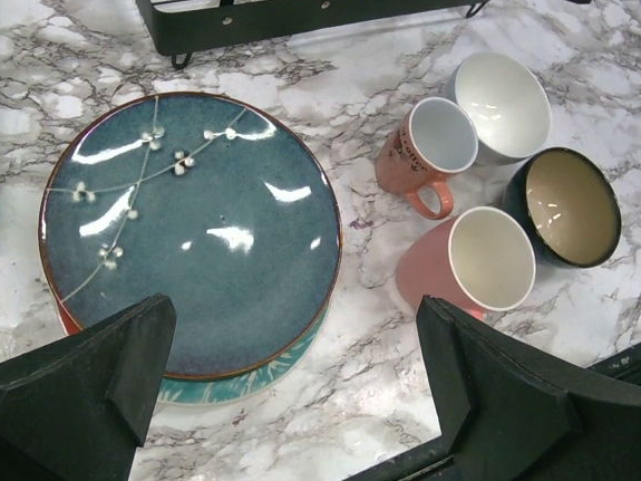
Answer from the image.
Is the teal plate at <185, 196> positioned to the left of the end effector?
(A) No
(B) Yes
(B) Yes
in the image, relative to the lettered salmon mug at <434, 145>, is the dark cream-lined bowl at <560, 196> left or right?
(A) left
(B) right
(B) right
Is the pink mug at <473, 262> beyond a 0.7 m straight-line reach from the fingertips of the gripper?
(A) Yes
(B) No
(B) No
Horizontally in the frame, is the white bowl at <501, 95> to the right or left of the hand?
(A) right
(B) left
(A) right
